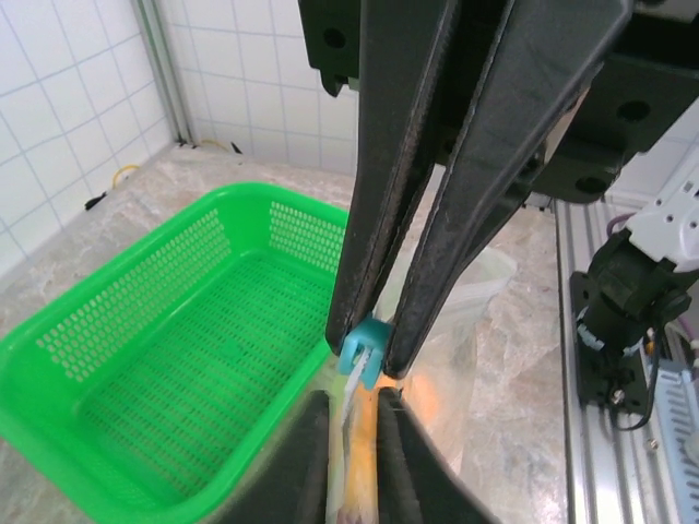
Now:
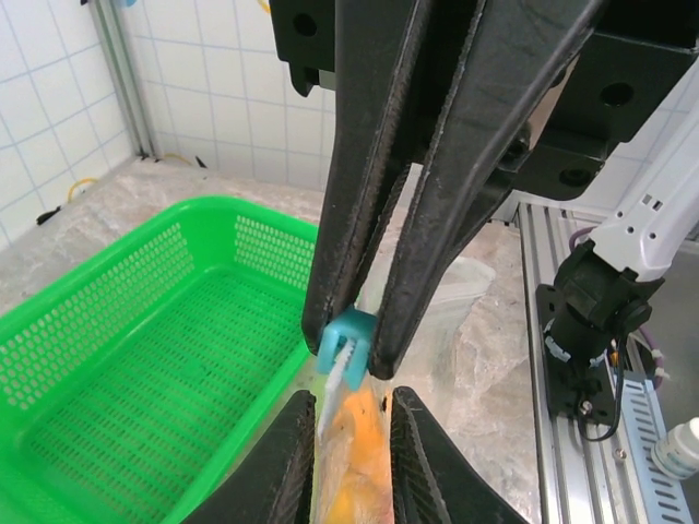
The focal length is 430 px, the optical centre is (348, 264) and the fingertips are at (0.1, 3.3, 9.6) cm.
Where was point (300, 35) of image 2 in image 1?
[330, 47]
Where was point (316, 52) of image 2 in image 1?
[345, 63]
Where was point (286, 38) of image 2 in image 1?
[317, 49]
